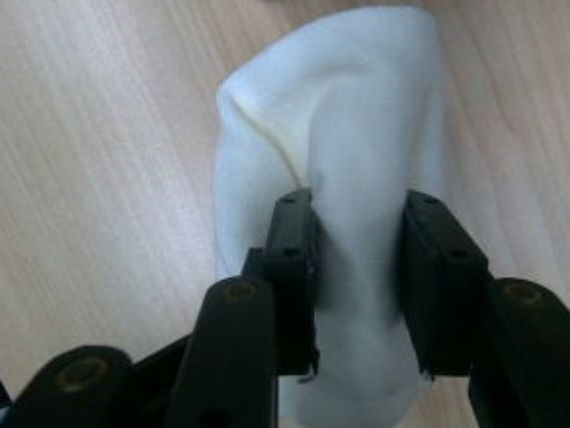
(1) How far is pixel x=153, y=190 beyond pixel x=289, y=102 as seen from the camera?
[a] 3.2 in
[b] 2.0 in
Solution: a
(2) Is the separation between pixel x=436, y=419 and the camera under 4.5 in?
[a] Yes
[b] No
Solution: b
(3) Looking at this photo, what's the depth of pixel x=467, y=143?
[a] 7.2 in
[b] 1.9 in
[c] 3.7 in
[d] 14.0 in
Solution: a
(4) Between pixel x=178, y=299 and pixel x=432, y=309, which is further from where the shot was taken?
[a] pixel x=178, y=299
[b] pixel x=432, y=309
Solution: a
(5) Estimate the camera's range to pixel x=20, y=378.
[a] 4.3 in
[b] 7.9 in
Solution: b
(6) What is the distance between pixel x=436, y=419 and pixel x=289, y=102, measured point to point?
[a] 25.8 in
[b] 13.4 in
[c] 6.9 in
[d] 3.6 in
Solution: c
